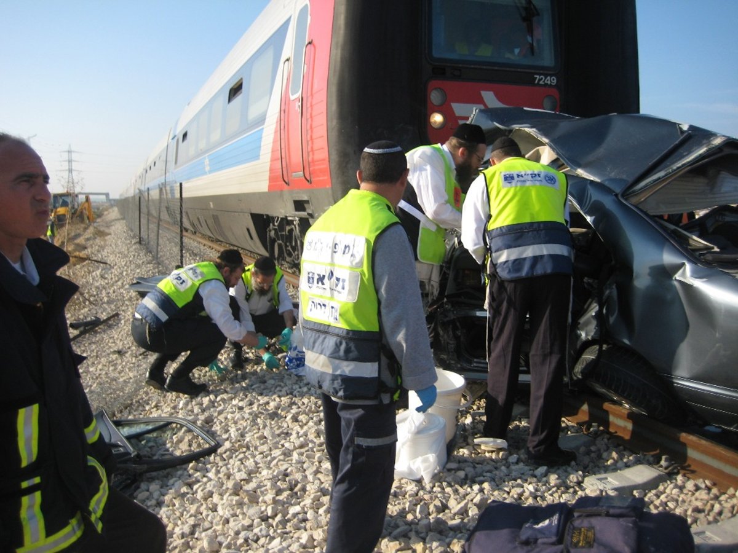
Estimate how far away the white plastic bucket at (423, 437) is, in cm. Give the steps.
Edge pixels: (407, 410), (407, 462)
Real size ≈ 26.7 cm
Size in the image = 462 − 410 = 52 px
Focal length ≈ 620 px
Distance from the camera = focal length × real size ÷ size in the image = 620 × 26.7 ÷ 52 = 318.3 cm
